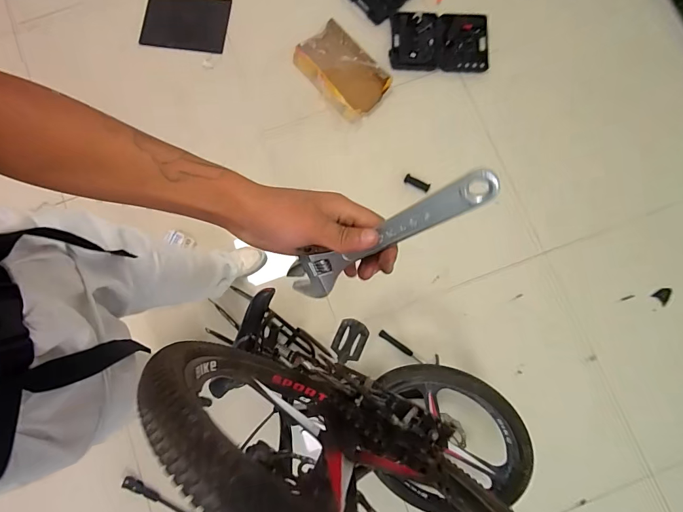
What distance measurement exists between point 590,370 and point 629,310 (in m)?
0.259

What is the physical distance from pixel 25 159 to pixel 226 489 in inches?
11.42

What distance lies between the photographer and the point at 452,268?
145.2cm

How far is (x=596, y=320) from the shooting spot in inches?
56.41

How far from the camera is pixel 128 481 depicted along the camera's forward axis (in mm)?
1208

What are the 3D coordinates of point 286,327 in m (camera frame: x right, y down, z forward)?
(-0.197, 0.249, 1.315)

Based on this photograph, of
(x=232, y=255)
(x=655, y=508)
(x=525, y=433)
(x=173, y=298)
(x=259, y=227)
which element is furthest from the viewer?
(x=655, y=508)

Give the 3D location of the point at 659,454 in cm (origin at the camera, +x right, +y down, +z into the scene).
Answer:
(101.4, 64.1, 136.0)

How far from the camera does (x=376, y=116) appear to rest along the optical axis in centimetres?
149.3

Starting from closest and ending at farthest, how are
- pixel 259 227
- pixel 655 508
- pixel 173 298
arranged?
pixel 259 227 < pixel 173 298 < pixel 655 508

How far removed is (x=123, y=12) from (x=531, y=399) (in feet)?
6.840

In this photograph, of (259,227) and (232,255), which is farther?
(232,255)

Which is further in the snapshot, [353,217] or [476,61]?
[476,61]

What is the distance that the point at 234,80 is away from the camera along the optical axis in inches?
57.97

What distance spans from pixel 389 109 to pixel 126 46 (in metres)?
1.070

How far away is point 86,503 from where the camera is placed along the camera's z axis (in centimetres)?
117.8

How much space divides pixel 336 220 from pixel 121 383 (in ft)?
1.468

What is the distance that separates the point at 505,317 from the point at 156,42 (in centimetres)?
168.4

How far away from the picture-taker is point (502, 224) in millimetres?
1513

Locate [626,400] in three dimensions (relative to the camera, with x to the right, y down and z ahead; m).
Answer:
(0.930, 0.478, 1.380)

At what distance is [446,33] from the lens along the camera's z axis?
158.8cm

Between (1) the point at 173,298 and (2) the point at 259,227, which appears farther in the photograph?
(1) the point at 173,298

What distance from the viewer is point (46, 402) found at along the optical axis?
388 mm
